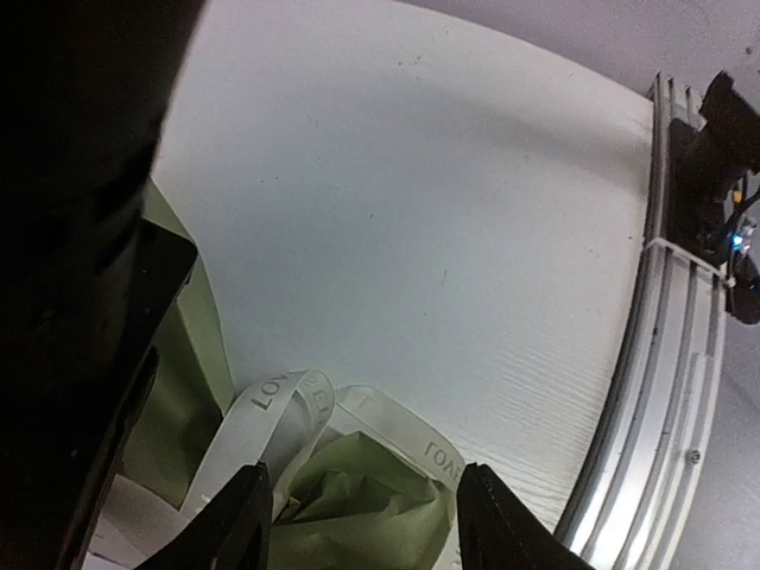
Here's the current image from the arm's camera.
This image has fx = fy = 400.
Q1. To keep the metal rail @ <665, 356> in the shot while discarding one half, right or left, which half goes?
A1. Left

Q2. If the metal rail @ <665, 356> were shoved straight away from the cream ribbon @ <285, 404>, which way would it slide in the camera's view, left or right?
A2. Right

